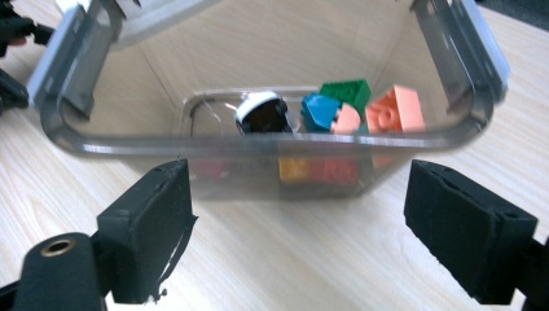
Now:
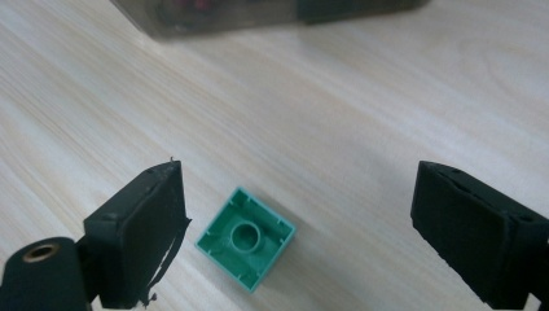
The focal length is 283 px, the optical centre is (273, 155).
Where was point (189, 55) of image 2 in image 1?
[202, 211]
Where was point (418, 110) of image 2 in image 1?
[354, 276]
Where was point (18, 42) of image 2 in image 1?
[77, 181]
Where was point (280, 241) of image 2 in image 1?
out of view
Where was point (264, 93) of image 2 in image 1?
[252, 250]
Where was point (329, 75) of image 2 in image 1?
[297, 241]
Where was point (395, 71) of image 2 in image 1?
[342, 244]
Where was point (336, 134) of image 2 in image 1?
[298, 288]
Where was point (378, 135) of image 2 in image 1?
[326, 293]
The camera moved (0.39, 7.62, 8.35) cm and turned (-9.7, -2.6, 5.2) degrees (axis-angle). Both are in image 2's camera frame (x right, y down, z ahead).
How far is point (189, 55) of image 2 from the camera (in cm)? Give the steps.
Same point in image 1: (202, 211)
Lens distortion: small
Corrected for the turn = (202, 211) rotated by (9.7, 2.6, -5.2) degrees = (220, 168)
Disparity in y = 168 − 55 = 113 px
Pixels from centre = 168 − 155 = 13 px
Depth = (focal length × move down − pixels from centre × move ahead) ÷ disparity = (283 × 7.62 − 13 × 8.35) ÷ 113 = (2156.46 − 108.55) ÷ 113 = 2047.91 ÷ 113 = 18.1 cm
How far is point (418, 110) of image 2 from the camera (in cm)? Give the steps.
Same point in image 1: (354, 276)
Lens distortion: small
Corrected for the turn = (354, 276) rotated by (9.7, 2.6, -5.2) degrees = (372, 216)
Disparity in y = 216 − 110 = 106 px
Pixels from centre = 216 − 155 = 61 px
Depth = (focal length × move down − pixels from centre × move ahead) ÷ disparity = (283 × 7.62 − 61 × 8.35) ÷ 106 = (2156.46 − 509.35) ÷ 106 = 1647.11 ÷ 106 = 15.5 cm
